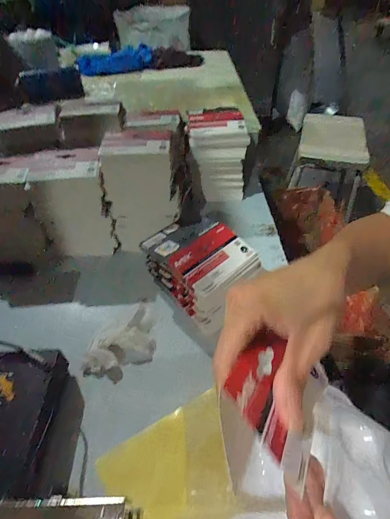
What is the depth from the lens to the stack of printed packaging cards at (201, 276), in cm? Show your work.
Edges: (140, 243), (219, 331)
Actual size parallel to the image plane ~ 16.4 cm
Size in the image = sqrt((219 - 140)**2 + (331 - 243)**2) = 118 px
Focal length ~ 300 px
Distance = focal length * actual size / size in the image = 300 * 16.4 / 118 = 41.7 cm
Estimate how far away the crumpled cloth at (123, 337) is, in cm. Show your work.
Edges: (83, 375), (154, 320)
Actual size parallel to the image plane ~ 11.8 cm
Size in the image = sqrt((154 - 83)**2 + (375 - 320)**2) = 90 px
Distance = focal length * actual size / size in the image = 300 * 11.8 / 90 = 39.3 cm
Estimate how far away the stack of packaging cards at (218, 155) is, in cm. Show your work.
Edges: (216, 109), (229, 201)
Actual size parallel to the image plane ~ 18.3 cm
Size in the image = sqrt((229 - 216)**2 + (201 - 109)**2) = 93 px
Distance = focal length * actual size / size in the image = 300 * 18.3 / 93 = 59.0 cm
